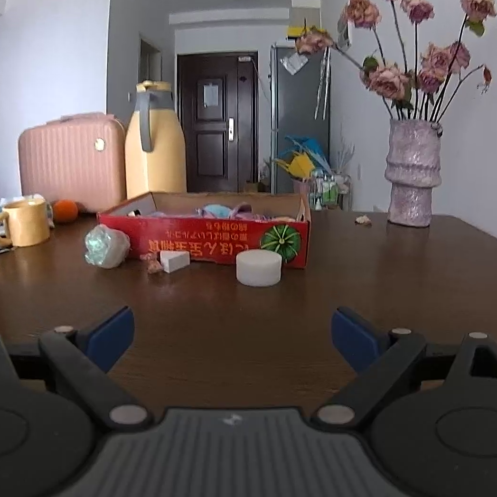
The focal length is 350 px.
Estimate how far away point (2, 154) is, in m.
3.053
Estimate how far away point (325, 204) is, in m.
2.242
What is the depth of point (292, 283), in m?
0.458
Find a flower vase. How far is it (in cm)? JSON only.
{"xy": [413, 162], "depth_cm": 69.0}
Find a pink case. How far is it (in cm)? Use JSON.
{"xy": [70, 158], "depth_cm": 78.8}
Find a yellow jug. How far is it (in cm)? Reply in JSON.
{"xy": [155, 143], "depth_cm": 72.6}
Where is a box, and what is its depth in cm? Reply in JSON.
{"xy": [208, 239], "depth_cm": 51.2}
